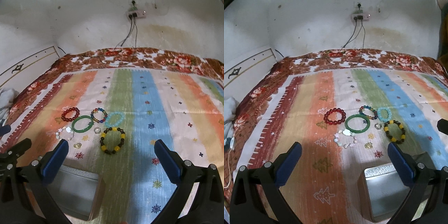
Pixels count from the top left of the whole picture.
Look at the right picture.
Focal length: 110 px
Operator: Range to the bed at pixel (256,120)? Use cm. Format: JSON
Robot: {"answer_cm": 34}
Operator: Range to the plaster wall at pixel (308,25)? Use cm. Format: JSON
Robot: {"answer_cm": 79}
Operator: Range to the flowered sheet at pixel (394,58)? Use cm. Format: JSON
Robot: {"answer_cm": 81}
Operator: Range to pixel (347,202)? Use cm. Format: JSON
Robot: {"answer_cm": 15}
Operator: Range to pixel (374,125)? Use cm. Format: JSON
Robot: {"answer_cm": 30}
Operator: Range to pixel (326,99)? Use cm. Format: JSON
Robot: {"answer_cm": 42}
